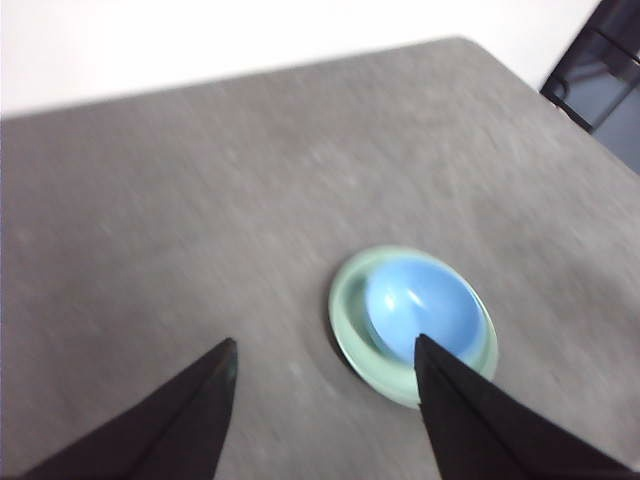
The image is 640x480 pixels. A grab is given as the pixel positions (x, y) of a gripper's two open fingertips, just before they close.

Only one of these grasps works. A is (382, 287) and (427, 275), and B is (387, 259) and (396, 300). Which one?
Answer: B

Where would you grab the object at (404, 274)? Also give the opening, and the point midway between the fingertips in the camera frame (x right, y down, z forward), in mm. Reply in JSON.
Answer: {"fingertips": [[377, 258], [389, 312]], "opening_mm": 76, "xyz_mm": [67, 52, 546]}

